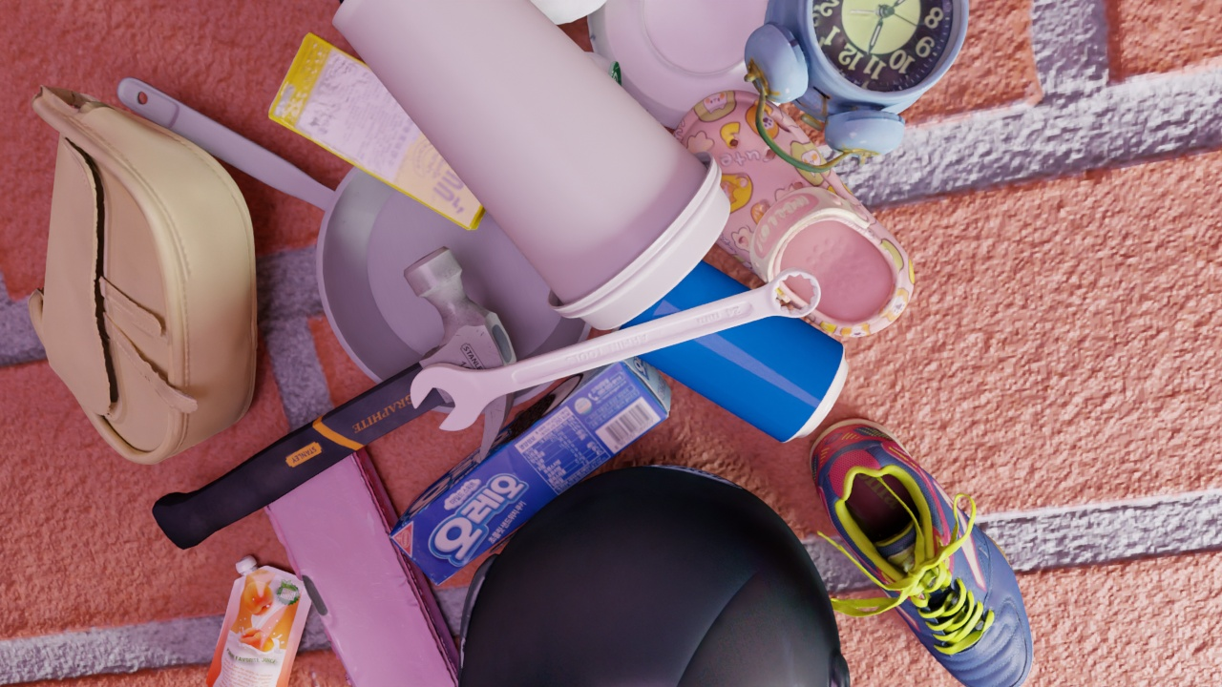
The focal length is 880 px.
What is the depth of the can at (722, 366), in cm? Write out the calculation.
Opposite edges: (655, 303), (831, 408)
True span across the line of sight: about 13.8 cm
Span in the image = sqrt((831 - 655)^2 + (408 - 303)^2) = 205 px
Depth = focal length * true span / span in the image = 880 * 13.8 / 205 = 59.2 cm
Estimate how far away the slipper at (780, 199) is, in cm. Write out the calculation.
Opposite edges: (695, 105), (884, 328)
True span across the line of sight: about 19.0 cm
Span in the image = sqrt((884 - 695)^2 + (328 - 105)^2) = 292 px
Depth = focal length * true span / span in the image = 880 * 19.0 / 292 = 57.3 cm
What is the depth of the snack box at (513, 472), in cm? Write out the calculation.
Opposite edges: (406, 556), (655, 370)
True span across the line of sight: about 22.8 cm
Span in the image = sqrt((655 - 406)^2 + (556 - 370)^2) = 311 px
Depth = focal length * true span / span in the image = 880 * 22.8 / 311 = 64.5 cm
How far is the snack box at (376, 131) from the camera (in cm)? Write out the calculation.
Opposite edges: (276, 94), (484, 211)
True span across the line of sight: about 15.5 cm
Span in the image = sqrt((484 - 276)^2 + (211 - 94)^2) = 239 px
Depth = focal length * true span / span in the image = 880 * 15.5 / 239 = 57.1 cm
